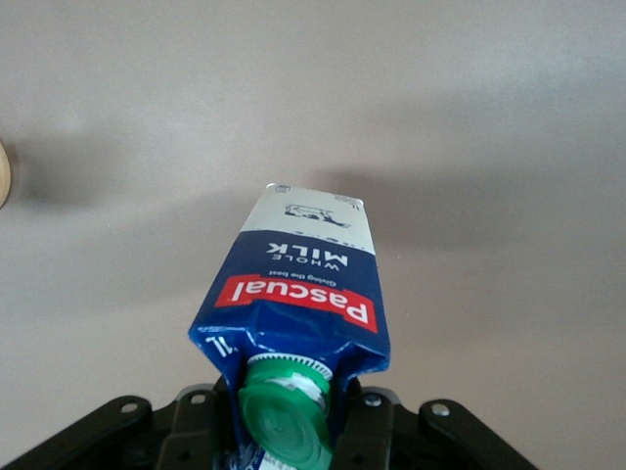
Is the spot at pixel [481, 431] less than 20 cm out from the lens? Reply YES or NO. YES.
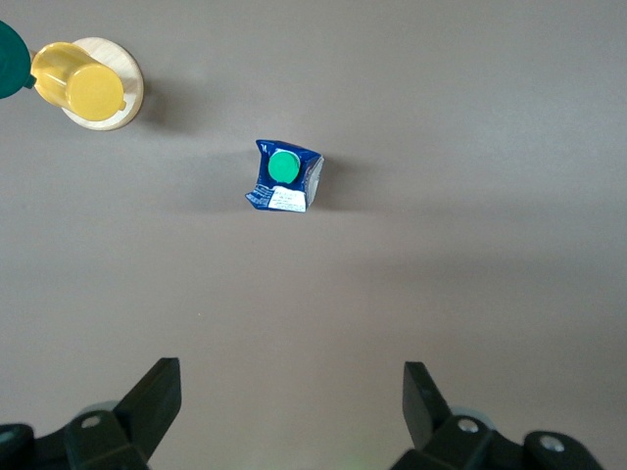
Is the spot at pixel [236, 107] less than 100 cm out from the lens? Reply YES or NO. YES.
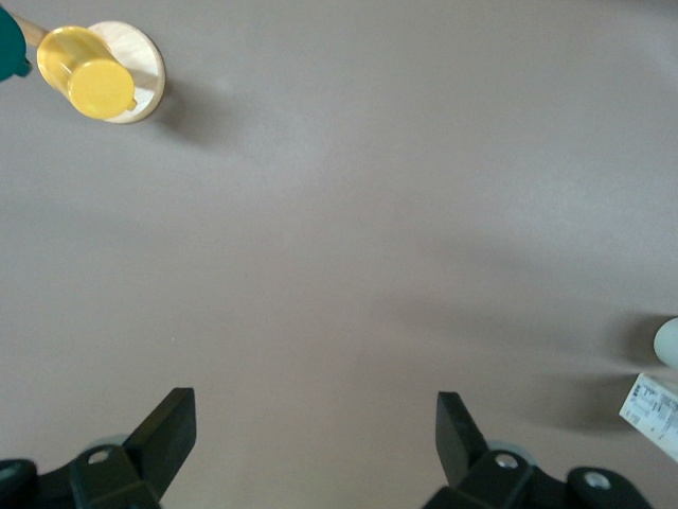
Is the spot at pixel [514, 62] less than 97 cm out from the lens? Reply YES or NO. YES.
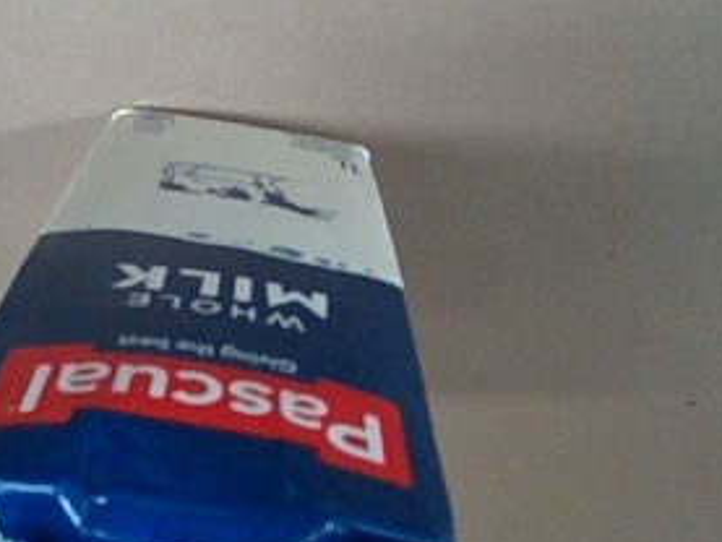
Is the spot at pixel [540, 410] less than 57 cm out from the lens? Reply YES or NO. YES.
